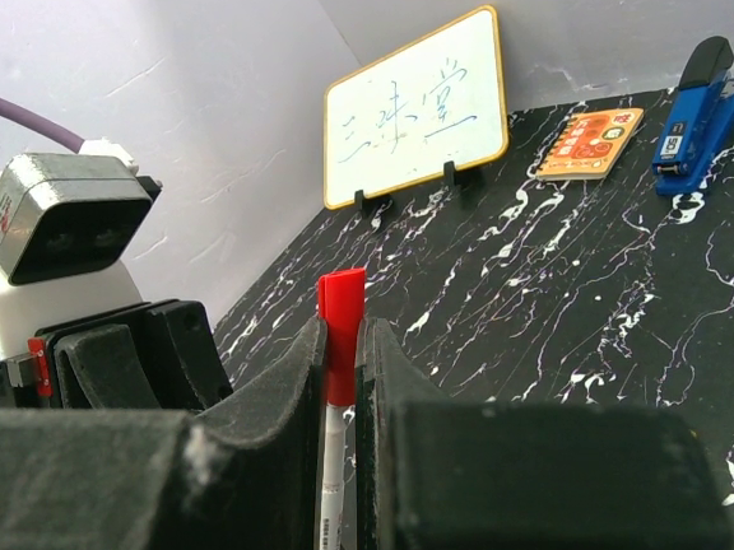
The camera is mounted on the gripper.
<question>The point at 502,29 closer than the red pen cap seen at 342,296? Reply YES or NO.</question>
<answer>NO</answer>
<question>I'm trying to figure out if the point at 590,234 or the point at 297,227 is closer to the camera. Which?</question>
<answer>The point at 590,234</answer>
<question>Depth ordering question: the point at 263,287 in front of the point at 586,252 relative to the camera? Reply YES or NO.</question>
<answer>NO</answer>
<question>What distance is the point at 723,415 from the camera at?</question>
<answer>0.280 m</answer>
<question>camera to the point at 311,112 distance pls</question>
<answer>0.843 m</answer>
<question>Tell me the distance between the point at 590,234 and the red pen cap seen at 342,296.</question>
<answer>0.365 m</answer>
